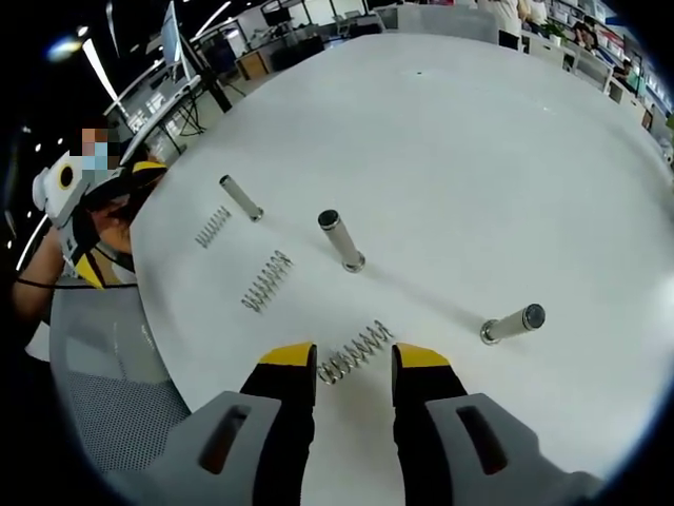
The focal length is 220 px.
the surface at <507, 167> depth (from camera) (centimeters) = 16.4
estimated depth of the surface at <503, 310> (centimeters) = 11.6
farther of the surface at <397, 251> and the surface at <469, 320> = surface at <397, 251>
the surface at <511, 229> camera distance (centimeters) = 13.8
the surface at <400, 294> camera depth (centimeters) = 14.2
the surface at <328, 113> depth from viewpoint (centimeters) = 28.6
